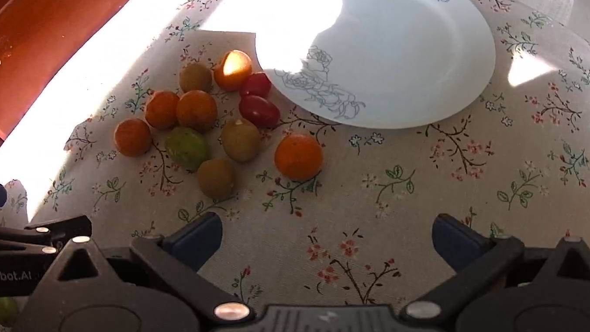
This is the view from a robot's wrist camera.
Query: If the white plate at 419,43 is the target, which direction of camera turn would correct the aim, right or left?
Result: Right.
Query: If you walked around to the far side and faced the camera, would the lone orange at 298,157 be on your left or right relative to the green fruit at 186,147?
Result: Left.
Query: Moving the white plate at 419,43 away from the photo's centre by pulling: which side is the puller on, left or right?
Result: Right.
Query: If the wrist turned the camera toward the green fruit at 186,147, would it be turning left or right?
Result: Left.
